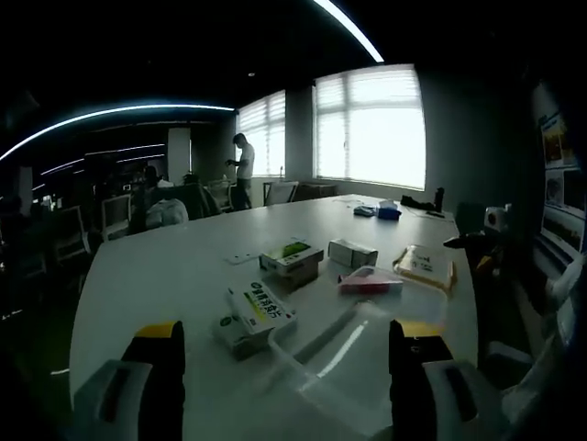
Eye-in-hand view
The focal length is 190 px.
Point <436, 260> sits 45.7 centimeters from the camera.
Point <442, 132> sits 153.8 centimeters from the camera.
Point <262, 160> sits 400.5 centimeters from the camera.
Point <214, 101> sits 363.7 centimeters from the camera.
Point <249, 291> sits 28.7 centimeters from the camera.
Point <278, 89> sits 316.7 centimeters from the camera.
